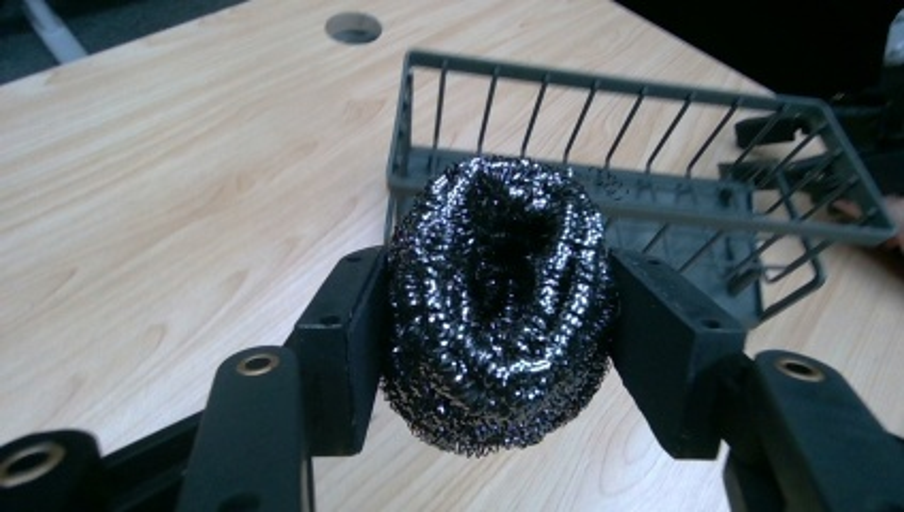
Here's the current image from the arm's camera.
Does the dark steel wool scourer measure under 2.9 centimetres across?
=> No.
To end up at the basket located at (723, 225), should the dark steel wool scourer be nudged left or right?
=> Right.
